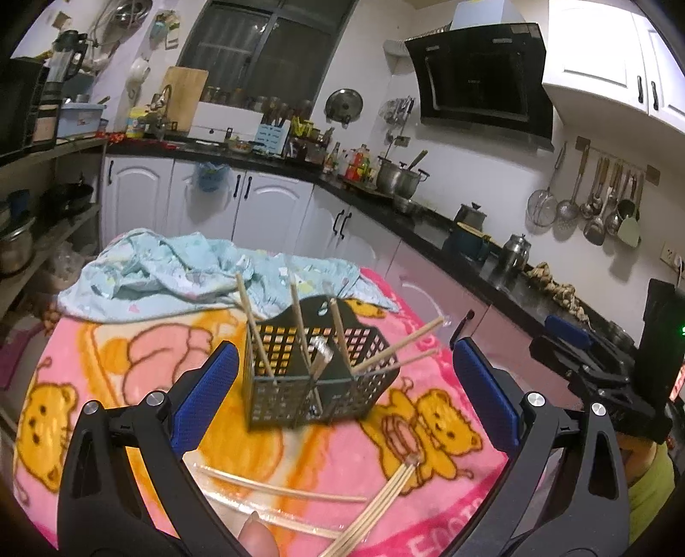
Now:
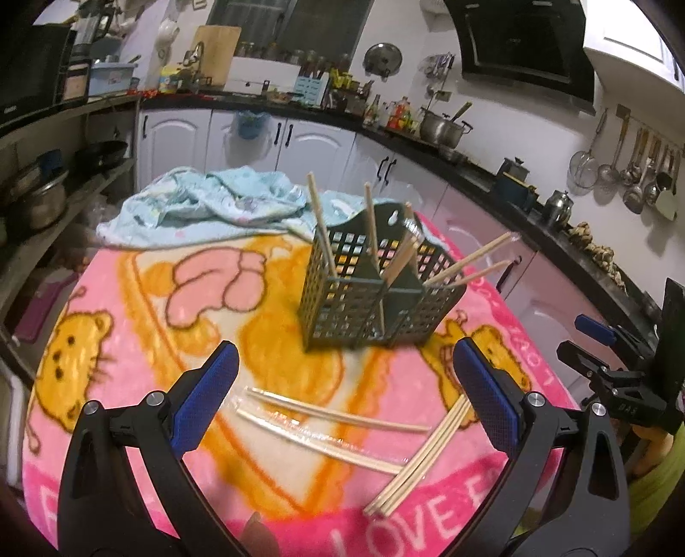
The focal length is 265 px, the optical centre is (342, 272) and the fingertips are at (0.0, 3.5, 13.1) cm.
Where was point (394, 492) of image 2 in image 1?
[333, 553]
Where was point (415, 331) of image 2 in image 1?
[354, 408]
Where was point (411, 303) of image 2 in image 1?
[343, 389]
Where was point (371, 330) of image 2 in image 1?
[310, 408]
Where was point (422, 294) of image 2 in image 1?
[353, 381]
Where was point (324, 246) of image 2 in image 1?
[255, 343]
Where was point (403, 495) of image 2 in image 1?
[343, 555]
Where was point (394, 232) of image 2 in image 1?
[326, 321]
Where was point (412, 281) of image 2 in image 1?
[340, 371]
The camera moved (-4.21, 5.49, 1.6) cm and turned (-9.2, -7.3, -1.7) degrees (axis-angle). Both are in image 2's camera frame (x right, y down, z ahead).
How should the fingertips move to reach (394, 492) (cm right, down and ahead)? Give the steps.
Same point in image 1: (333, 553)
Lens distortion: too large to triangulate
Estimated depth ≈ 17.2 cm
Right of the camera ≈ 4.6 cm
Down from the camera ≈ 19.6 cm
From the fingertips = (right, down, depth) - fingertips = (4.6, 19.6, 17.2) - (0.0, 3.5, 13.1) = (4.6, 16.1, 4.1) cm
Between the fingers? no
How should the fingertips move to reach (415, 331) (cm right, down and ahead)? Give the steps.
Same point in image 1: (354, 408)
Lens distortion: too large to triangulate
Estimated depth ≈ 32.7 cm
Right of the camera ≈ 9.5 cm
Down from the camera ≈ 7.6 cm
From the fingertips = (right, down, depth) - fingertips = (9.5, 7.6, 32.7) - (0.0, 3.5, 13.1) = (9.5, 4.1, 19.6) cm
Between the fingers? no
